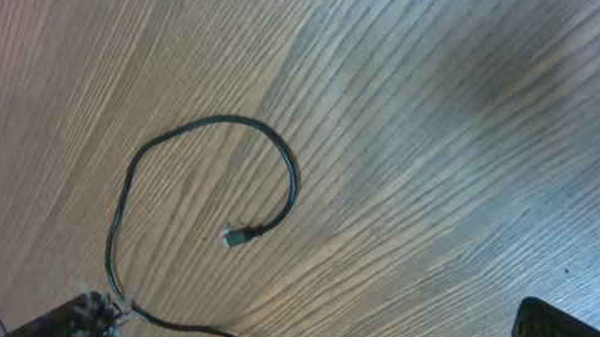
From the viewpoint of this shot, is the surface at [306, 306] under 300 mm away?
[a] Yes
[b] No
b
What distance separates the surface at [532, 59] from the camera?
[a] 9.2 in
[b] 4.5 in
a
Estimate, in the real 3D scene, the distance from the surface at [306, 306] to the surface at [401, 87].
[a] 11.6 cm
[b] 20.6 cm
b
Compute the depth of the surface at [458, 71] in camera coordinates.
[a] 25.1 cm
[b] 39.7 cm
a
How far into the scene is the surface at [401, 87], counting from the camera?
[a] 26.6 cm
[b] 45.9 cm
a
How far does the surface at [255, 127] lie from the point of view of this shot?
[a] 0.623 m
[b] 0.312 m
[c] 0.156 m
b
